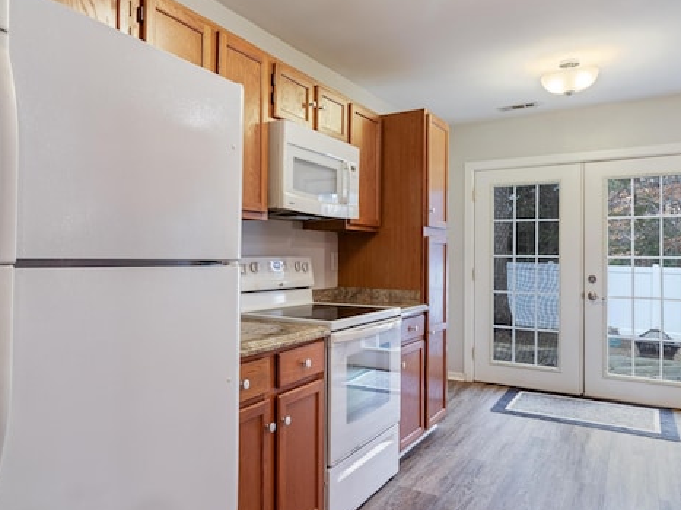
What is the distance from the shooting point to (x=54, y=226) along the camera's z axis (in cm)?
92

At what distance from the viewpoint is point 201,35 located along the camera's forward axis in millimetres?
1941

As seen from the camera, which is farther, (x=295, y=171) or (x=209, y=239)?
(x=295, y=171)

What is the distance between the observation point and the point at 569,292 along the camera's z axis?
4.44 m

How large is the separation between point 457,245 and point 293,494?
3.33 meters

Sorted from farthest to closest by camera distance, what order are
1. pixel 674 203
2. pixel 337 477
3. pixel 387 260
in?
1. pixel 674 203
2. pixel 387 260
3. pixel 337 477

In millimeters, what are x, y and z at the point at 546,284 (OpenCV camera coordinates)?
(1752, 258, 4528)

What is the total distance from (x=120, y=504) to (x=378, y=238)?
8.14 feet

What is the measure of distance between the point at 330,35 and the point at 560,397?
3.43 meters

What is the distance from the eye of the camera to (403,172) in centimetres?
326

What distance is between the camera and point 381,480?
2615 millimetres

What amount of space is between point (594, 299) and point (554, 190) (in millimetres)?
964

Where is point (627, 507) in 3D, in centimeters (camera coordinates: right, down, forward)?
(135, 120, 253)

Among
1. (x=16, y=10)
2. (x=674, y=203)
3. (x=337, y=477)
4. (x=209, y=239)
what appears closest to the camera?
(x=16, y=10)

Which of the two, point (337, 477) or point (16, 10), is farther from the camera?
point (337, 477)

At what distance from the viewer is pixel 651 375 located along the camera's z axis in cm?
422

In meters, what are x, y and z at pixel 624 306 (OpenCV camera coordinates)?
(2.26, 0.42, 4.28)

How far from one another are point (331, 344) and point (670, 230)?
129 inches

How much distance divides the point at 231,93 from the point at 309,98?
53.5 inches

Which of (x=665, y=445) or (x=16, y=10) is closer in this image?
(x=16, y=10)

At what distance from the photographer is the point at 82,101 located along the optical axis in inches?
37.9

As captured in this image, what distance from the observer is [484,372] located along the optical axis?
477 centimetres

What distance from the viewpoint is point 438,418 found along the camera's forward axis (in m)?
3.46
